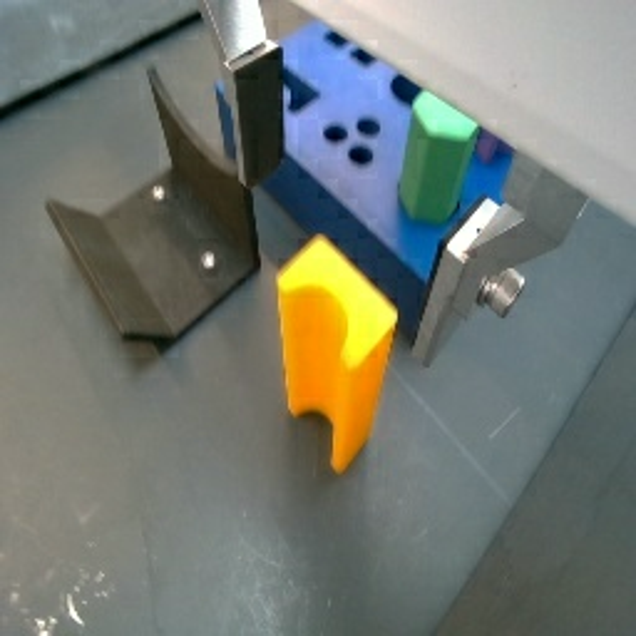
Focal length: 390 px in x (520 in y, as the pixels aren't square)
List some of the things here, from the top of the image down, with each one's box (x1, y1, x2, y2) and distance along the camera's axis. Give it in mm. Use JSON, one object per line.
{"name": "blue board with holes", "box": [263, 22, 509, 340], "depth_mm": 309}
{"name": "black metal bracket", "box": [47, 70, 261, 340], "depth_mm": 303}
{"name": "green hexagonal block", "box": [400, 92, 477, 224], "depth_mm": 219}
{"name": "purple block", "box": [477, 129, 502, 164], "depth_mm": 275}
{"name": "yellow plastic block", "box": [278, 236, 398, 472], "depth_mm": 184}

